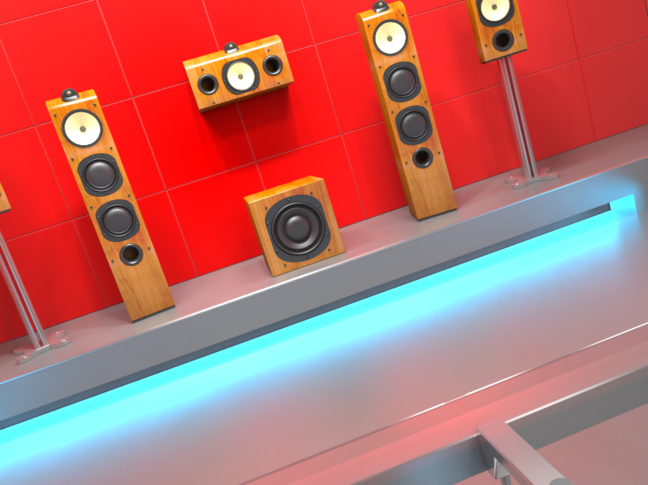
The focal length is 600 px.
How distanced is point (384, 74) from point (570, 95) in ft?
4.59

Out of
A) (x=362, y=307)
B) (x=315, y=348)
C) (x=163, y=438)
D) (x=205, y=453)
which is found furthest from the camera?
(x=362, y=307)

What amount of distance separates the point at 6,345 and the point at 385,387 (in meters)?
2.15

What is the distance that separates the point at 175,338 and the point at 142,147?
3.74 feet

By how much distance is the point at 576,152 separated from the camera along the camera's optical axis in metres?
3.47

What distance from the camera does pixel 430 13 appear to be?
3.31m

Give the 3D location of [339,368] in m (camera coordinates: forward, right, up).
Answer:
(2.16, 0.06, -0.46)

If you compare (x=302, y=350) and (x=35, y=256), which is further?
(x=35, y=256)

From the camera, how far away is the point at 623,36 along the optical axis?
355 cm

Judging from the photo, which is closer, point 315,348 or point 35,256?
point 315,348

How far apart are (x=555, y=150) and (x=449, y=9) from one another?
1043mm

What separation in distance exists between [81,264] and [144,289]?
663mm

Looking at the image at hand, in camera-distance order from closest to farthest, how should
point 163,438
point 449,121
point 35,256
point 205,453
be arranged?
point 205,453, point 163,438, point 35,256, point 449,121

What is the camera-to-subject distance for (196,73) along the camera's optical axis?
290 cm

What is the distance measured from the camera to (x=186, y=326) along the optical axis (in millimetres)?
2514

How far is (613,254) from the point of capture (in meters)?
2.42

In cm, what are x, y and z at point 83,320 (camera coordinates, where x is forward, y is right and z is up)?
(309, -124, -40)

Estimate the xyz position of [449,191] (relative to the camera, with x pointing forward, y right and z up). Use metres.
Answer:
(2.91, 0.61, 0.25)

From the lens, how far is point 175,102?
3.12 metres

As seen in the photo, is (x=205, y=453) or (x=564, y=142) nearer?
(x=205, y=453)

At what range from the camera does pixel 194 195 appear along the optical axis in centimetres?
321

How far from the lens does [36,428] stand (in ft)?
8.20

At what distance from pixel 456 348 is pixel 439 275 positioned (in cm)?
85
